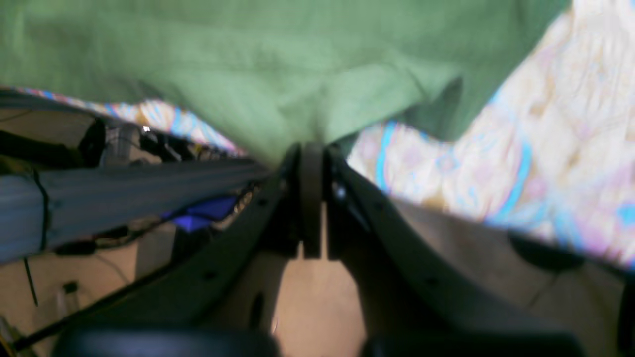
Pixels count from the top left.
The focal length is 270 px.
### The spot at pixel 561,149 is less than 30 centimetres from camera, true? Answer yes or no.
yes

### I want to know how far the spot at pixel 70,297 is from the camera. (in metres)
1.453 metres

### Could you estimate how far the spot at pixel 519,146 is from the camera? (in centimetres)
15.9 centimetres

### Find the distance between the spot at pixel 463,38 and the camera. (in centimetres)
14.0 centimetres

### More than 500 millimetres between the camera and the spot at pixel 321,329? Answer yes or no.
yes

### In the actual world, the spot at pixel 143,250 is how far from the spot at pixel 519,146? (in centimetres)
152.1 centimetres

